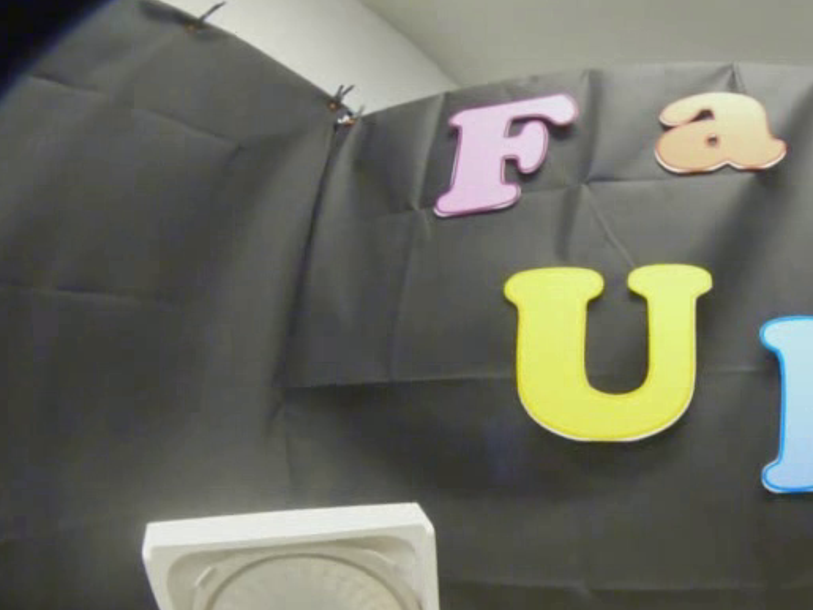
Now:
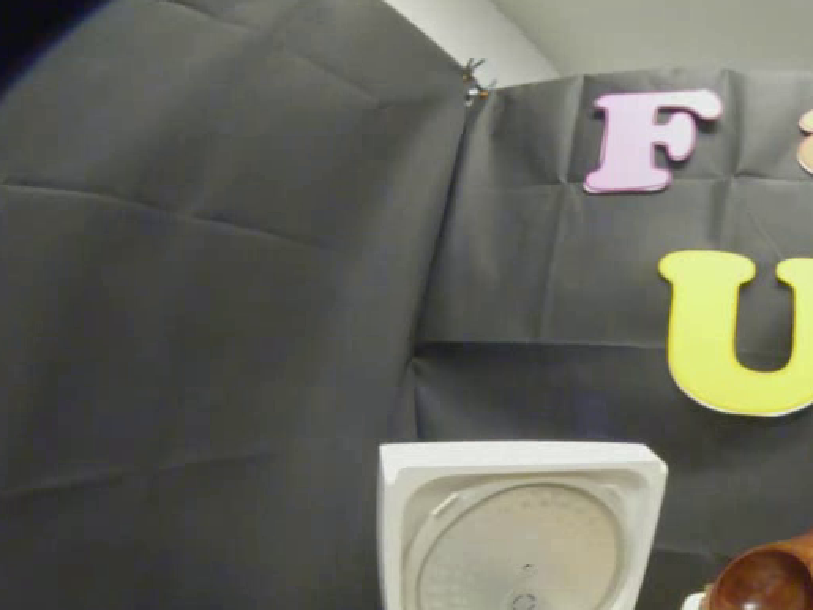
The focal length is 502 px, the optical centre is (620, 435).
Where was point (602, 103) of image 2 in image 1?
[457, 120]
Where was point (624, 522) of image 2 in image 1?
[398, 584]
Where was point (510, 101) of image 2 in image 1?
[373, 127]
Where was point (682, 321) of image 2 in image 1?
[529, 346]
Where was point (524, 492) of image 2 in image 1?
[277, 563]
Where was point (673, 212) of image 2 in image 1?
[523, 228]
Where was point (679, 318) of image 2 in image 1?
[526, 343]
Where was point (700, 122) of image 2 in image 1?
[553, 129]
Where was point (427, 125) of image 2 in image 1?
[287, 163]
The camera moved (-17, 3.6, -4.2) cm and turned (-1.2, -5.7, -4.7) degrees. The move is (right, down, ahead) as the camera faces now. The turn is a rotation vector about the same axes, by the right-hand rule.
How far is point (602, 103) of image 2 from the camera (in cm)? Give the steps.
In image 1: (457, 120)
Lens distortion: too large to triangulate
Depth by eye ≈ 94.3 cm
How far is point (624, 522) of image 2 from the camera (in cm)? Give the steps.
In image 1: (398, 584)
Lens distortion: too large to triangulate
Depth by eye ≈ 45.7 cm
